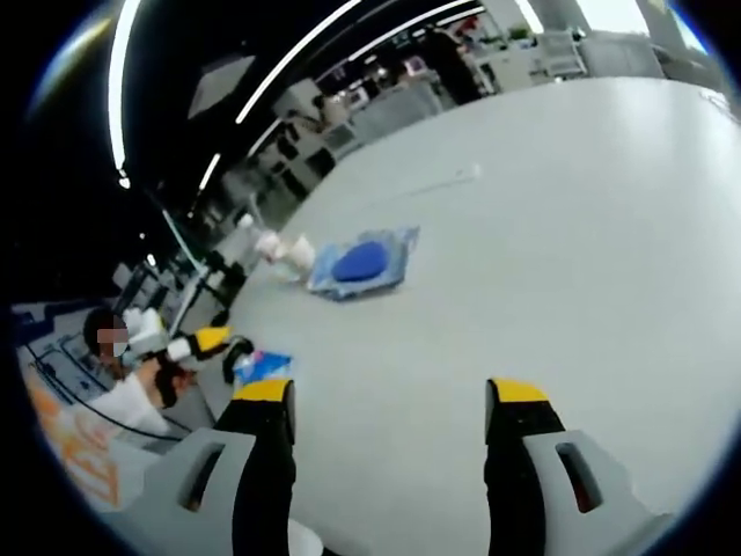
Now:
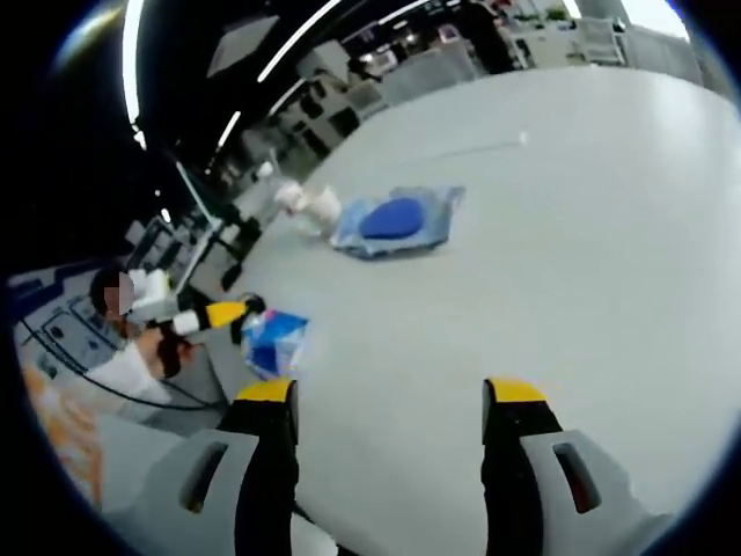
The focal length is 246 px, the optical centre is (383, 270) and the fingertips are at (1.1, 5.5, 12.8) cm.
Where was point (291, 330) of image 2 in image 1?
[277, 367]
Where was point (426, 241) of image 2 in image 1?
[388, 281]
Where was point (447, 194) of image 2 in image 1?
[404, 235]
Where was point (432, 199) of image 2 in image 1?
[392, 242]
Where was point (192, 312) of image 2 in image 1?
[184, 339]
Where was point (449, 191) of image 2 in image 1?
[406, 233]
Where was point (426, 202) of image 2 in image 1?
[388, 244]
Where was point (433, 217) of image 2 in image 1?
[394, 258]
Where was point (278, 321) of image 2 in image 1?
[266, 360]
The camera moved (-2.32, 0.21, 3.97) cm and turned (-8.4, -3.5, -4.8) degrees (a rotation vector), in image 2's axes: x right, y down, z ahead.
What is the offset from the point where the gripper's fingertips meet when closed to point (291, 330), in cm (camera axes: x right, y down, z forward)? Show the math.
In image 1: (277, 367)
Lens distortion: too large to triangulate
Depth ≈ 29.8 cm
Right of the camera ≈ -12.1 cm
Down from the camera ≈ 7.8 cm
Offset = (right, down, depth) - fingertips = (-12.1, 7.8, 29.8) - (1.1, 5.5, 12.8) = (-13.2, 2.3, 17.0) cm
Would the fingertips close on that exact spot? no
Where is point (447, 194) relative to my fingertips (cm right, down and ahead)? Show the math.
In image 1: (404, 235)
Lens distortion: too large to triangulate
Depth ≈ 29.7 cm
Right of the camera ≈ 8.2 cm
Down from the camera ≈ -9.8 cm
Offset = (right, down, depth) - fingertips = (8.2, -9.8, 29.7) - (1.1, 5.5, 12.8) = (7.1, -15.3, 16.9) cm
Would the fingertips close on that exact spot? no
